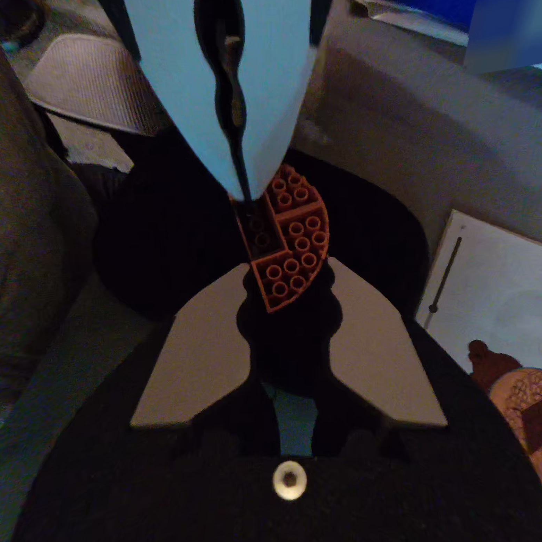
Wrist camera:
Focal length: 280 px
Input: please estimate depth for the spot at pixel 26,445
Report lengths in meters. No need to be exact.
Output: 0.16 m.
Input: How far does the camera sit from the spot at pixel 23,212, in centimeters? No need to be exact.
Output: 18 cm.
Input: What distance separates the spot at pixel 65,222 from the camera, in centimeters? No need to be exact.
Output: 22 cm.
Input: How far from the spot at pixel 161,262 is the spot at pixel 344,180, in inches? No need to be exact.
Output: 5 in.
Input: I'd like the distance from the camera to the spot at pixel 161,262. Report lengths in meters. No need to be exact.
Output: 0.16 m.
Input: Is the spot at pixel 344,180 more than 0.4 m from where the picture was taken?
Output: No.
